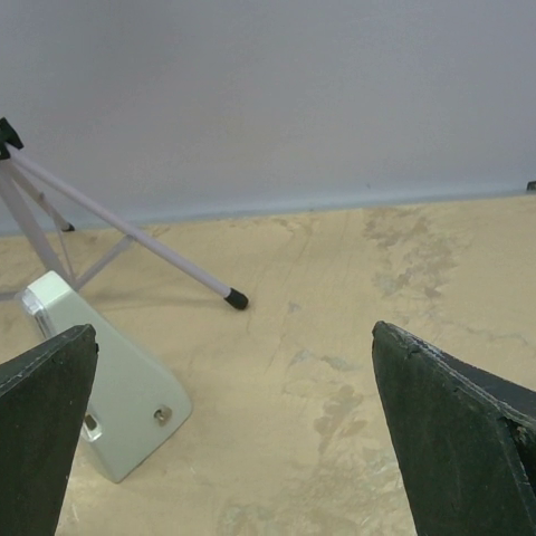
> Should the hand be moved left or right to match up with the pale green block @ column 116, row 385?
That's left.
